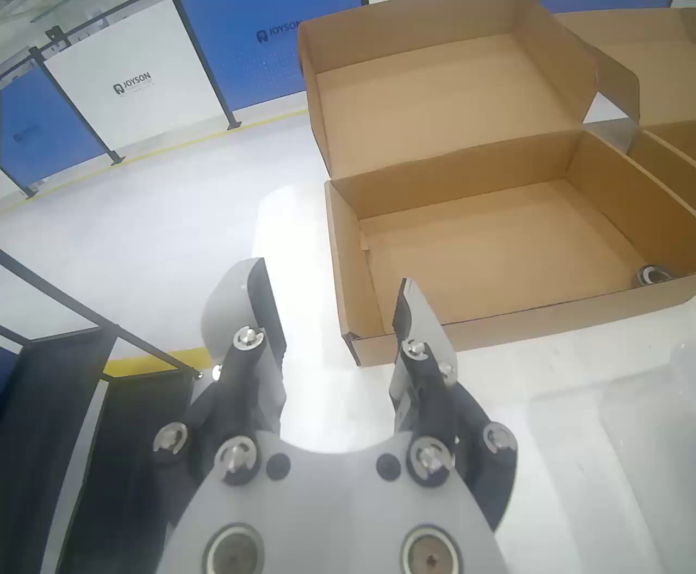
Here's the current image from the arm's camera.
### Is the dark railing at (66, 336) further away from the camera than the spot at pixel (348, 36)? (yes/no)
yes

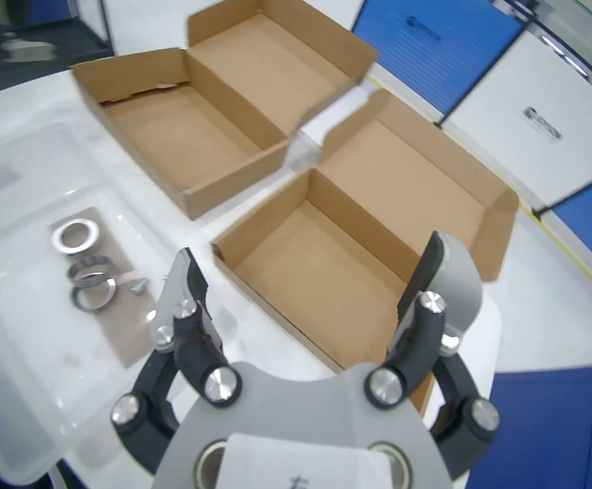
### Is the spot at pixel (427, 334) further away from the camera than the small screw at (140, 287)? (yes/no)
no

